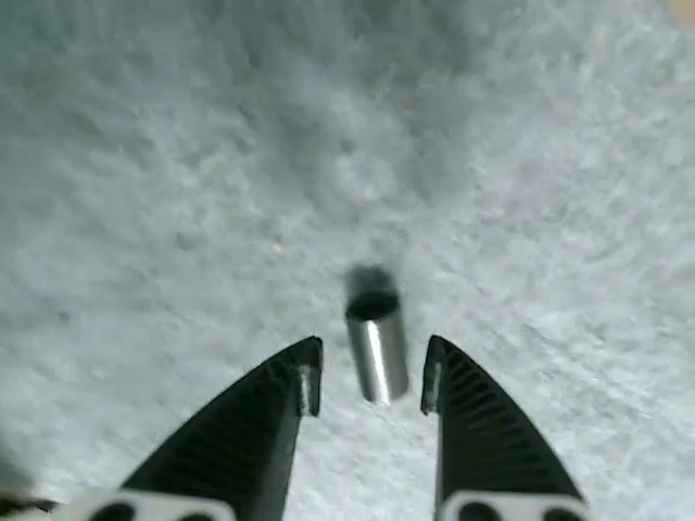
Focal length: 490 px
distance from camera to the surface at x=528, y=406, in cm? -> About 18.8 cm.
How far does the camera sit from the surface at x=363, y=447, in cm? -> About 20.4 cm.
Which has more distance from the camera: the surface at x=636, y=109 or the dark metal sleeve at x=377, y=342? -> The dark metal sleeve at x=377, y=342.
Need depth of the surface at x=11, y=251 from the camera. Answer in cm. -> About 17.6 cm.
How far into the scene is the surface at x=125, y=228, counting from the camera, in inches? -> About 6.6 in.
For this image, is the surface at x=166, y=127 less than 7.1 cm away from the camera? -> No.
